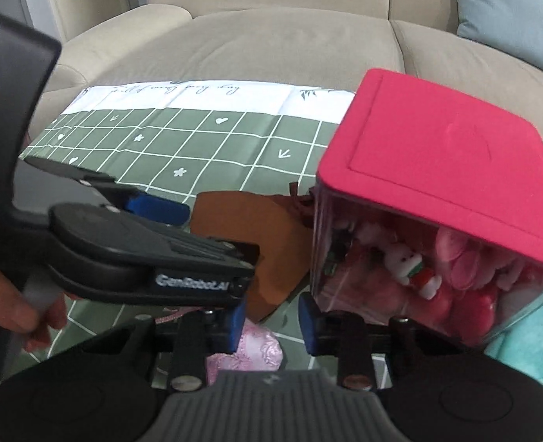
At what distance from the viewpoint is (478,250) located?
9.6 cm

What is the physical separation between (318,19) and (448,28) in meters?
0.467

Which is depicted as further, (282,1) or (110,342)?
(282,1)

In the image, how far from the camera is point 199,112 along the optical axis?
1.152 ft

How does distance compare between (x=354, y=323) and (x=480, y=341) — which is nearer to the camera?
(x=354, y=323)

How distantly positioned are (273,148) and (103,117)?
0.972ft

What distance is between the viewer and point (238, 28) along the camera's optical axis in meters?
0.607

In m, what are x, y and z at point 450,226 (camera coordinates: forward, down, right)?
(0.081, 0.001, 0.057)

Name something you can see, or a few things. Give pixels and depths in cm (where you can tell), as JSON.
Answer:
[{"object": "brown pouch", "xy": [246, 239], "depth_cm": 21.3}, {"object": "clear box", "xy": [434, 215]}, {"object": "pink satin pouch", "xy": [254, 351], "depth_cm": 14.3}]

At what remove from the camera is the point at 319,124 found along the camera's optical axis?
31.1 cm

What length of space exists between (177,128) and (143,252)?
0.281 metres

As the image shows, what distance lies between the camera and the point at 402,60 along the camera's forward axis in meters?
0.474

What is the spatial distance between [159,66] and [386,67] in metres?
0.431

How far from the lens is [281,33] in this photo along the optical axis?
1.771 feet

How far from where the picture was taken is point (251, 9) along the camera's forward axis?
2.789 feet

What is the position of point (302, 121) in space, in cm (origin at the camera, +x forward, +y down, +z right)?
(31.8, -11.2, 3.5)

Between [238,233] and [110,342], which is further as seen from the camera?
[238,233]

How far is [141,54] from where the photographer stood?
1.940ft
